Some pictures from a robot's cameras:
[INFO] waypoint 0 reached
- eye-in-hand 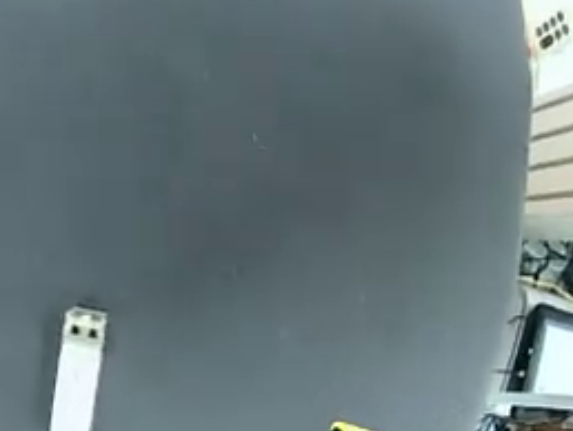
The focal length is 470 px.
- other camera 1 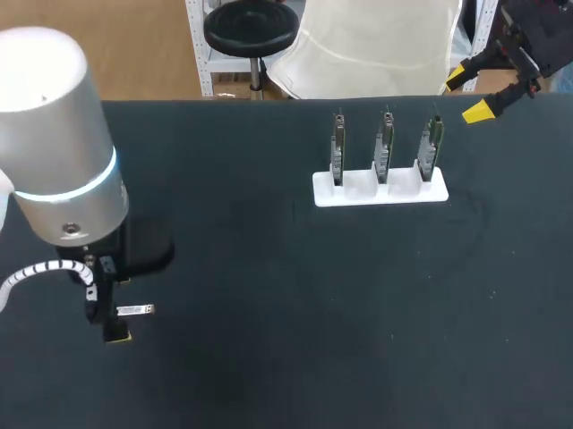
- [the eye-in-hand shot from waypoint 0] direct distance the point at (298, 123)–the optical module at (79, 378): 11.9 cm
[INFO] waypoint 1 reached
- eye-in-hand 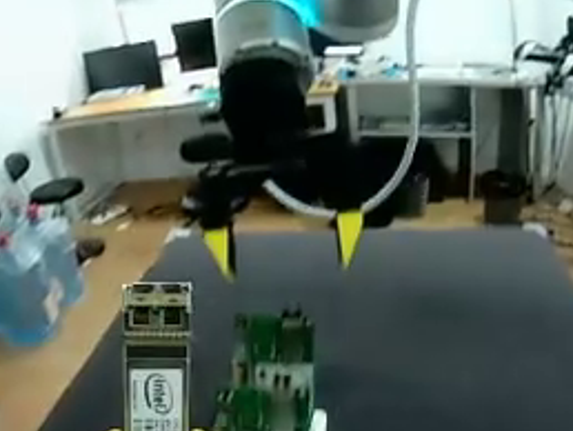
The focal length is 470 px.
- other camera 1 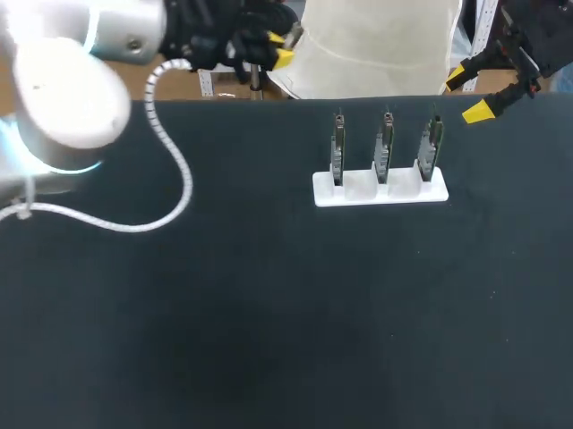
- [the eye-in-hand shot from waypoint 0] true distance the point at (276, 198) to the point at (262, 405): 7.2 cm
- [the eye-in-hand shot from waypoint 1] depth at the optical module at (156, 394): 9.3 cm
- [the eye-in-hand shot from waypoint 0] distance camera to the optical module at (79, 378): 14.1 cm
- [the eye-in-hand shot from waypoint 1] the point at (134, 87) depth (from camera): 318.8 cm
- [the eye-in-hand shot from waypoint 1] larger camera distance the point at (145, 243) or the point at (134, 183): the point at (134, 183)
